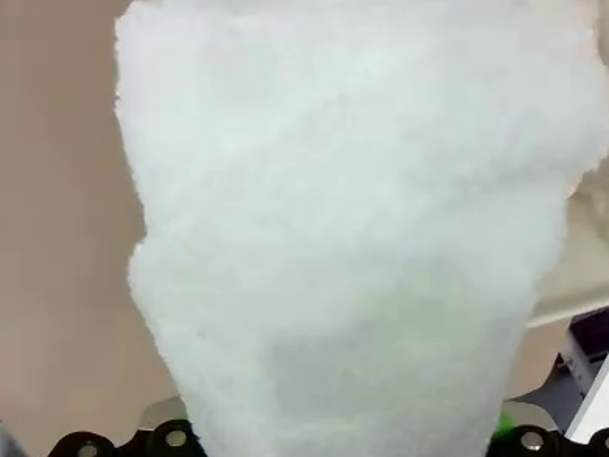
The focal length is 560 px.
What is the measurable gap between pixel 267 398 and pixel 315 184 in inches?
1.39

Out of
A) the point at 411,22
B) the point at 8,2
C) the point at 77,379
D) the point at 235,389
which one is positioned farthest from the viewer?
the point at 77,379

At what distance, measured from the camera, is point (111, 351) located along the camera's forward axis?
0.441 meters

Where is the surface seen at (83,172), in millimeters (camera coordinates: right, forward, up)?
(-142, 344, 35)

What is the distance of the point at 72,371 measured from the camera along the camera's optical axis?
0.450 m

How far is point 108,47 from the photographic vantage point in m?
0.300

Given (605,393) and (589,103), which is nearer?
(589,103)

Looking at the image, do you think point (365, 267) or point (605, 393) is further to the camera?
point (605, 393)

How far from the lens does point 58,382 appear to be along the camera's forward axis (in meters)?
0.456

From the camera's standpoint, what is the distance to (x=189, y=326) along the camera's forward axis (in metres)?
0.081

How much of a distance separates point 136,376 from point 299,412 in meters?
0.419

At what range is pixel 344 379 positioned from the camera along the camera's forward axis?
0.265ft

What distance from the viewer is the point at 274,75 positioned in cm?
6.6

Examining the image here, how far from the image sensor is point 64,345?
430mm

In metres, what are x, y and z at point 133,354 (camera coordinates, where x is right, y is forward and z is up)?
(-0.142, 0.448, -0.104)

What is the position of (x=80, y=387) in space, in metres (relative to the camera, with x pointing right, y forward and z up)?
(-0.200, 0.464, -0.140)

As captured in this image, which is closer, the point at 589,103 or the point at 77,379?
the point at 589,103

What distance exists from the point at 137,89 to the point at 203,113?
0.012 meters

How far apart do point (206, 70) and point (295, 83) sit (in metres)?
0.012

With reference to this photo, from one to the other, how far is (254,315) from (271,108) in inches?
1.12

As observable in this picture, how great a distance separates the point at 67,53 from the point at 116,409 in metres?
0.329

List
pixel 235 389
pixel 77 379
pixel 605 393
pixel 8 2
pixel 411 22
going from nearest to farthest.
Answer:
pixel 411 22
pixel 235 389
pixel 8 2
pixel 77 379
pixel 605 393

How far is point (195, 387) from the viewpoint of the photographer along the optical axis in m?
0.087
